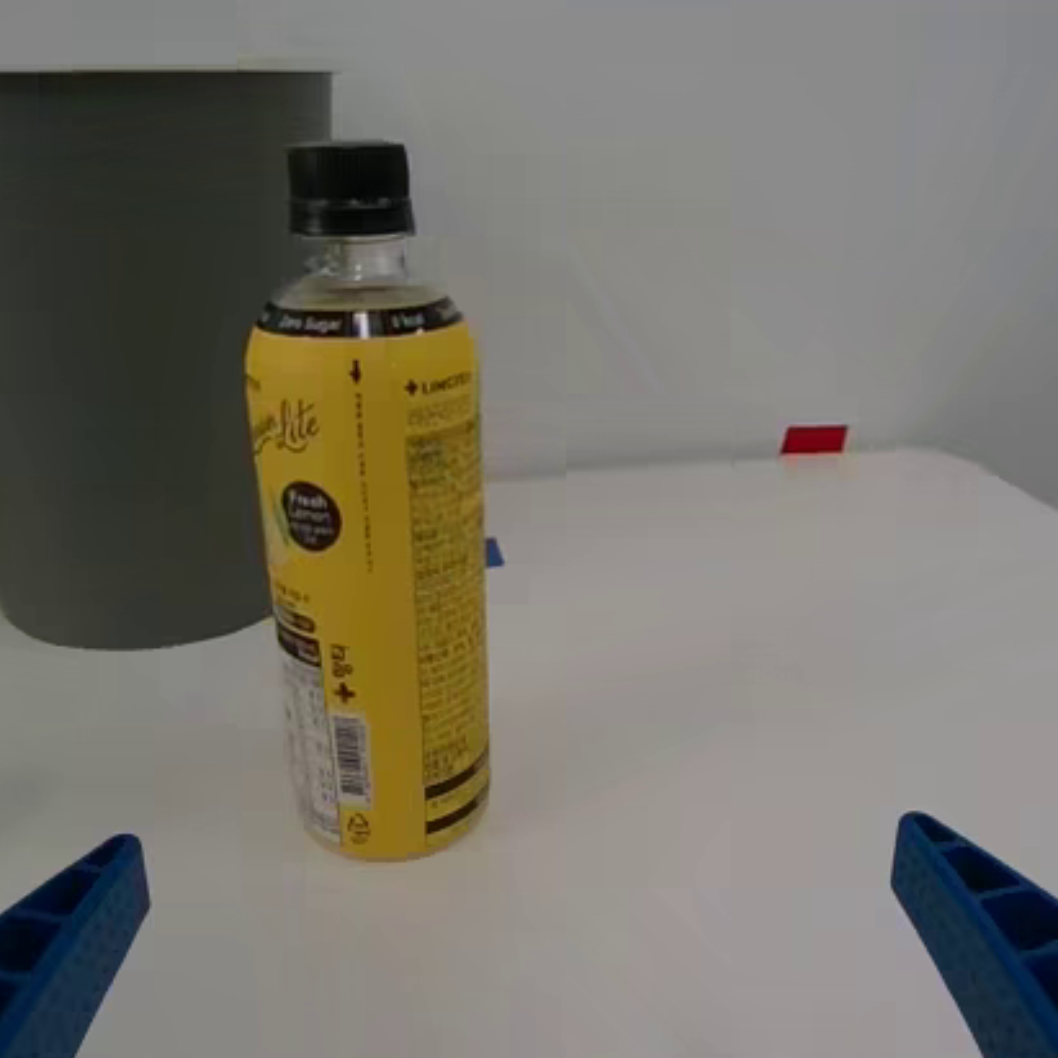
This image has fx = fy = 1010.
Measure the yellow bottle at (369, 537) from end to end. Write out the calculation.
True size ≈ 20.5 cm
Edges: (349, 142), (386, 862)
Size in pixels = √((386 − 349)² + (862 − 142)²) = 721 px
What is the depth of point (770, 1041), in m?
0.25
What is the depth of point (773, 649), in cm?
43.2
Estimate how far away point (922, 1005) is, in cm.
26.3
